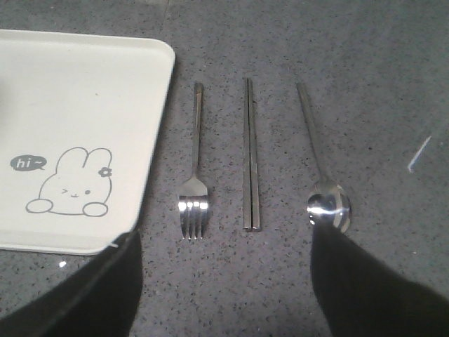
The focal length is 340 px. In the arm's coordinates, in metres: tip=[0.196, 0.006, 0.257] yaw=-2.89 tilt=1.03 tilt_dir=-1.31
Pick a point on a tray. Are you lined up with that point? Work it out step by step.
Tray: pixel (83, 96)
Going straight down, the gripper lands: below the picture
Gap right in the picture ≈ -0.153 m
Gap up in the picture ≈ 0.236 m
Picture right, in the arm's axes = (cos(yaw), sin(yaw)) = (cos(-2.89), sin(-2.89)) = (-0.969, -0.249)
Picture up, in the arm's axes = (-sin(yaw), cos(yaw)) = (0.249, -0.969)
Move = gap right * picture right + gap up * picture up = -0.153 * (-0.969, -0.249) + 0.236 * (0.249, -0.969) = (0.207, -0.191) m
Goal = tip + move = (0.196, 0.006) + (0.207, -0.191) = (0.403, -0.185) m
Distance to move = sqrt(0.207^2 + (-0.191)^2) = 0.282 m
Lined up (within 0.02 m)? 0.282 >= 0.02, so no
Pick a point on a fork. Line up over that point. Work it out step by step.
Fork: pixel (193, 200)
Going straight down, the gripper lands: below the picture
Gap right in the picture ≈ -0.031 m
Gap up in the picture ≈ 0.108 m
Picture right, in the arm's axes = (cos(yaw), sin(yaw)) = (cos(-2.89), sin(-2.89)) = (-0.969, -0.249)
Picture up, in the arm's axes = (-sin(yaw), cos(yaw)) = (0.249, -0.969)
Move = gap right * picture right + gap up * picture up = -0.031 * (-0.969, -0.249) + 0.108 * (0.249, -0.969) = (0.057, -0.097) m
Goal = tip + move = (0.196, 0.006) + (0.057, -0.097) = (0.253, -0.091) m
Distance to move = sqrt(0.057^2 + (-0.097)^2) = 0.113 m
Lined up already (within 0.02 m)? 0.113 >= 0.02, so no
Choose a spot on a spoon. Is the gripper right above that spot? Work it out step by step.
Spoon: pixel (327, 203)
Going straight down, the gripper lands: below the picture
Gap right in the picture ≈ 0.083 m
Gap up in the picture ≈ 0.107 m
Picture right, in the arm's axes = (cos(yaw), sin(yaw)) = (cos(-2.89), sin(-2.89)) = (-0.969, -0.249)
Picture up, in the arm's axes = (-sin(yaw), cos(yaw)) = (0.249, -0.969)
Move = gap right * picture right + gap up * picture up = 0.083 * (-0.969, -0.249) + 0.107 * (0.249, -0.969) = (-0.054, -0.124) m
Goal = tip + move = (0.196, 0.006) + (-0.054, -0.124) = (0.142, -0.118) m
Distance to move = sqrt((-0.054)^2 + (-0.124)^2) = 0.135 m
Lined up (within 0.02 m)? 0.135 >= 0.02, so no
